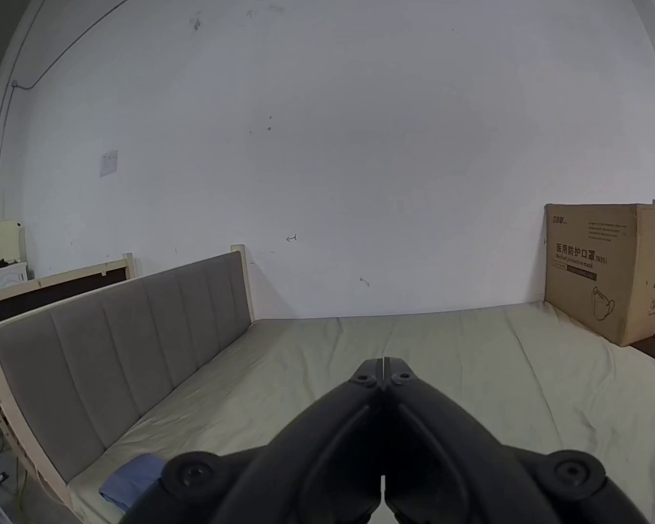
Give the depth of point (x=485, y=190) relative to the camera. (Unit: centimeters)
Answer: 108.4
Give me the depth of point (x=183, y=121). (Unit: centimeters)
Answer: 132.8
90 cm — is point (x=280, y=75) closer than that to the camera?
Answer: no
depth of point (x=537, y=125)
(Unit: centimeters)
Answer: 95.9
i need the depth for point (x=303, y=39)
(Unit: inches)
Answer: 44.4
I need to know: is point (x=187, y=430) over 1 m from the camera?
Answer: no
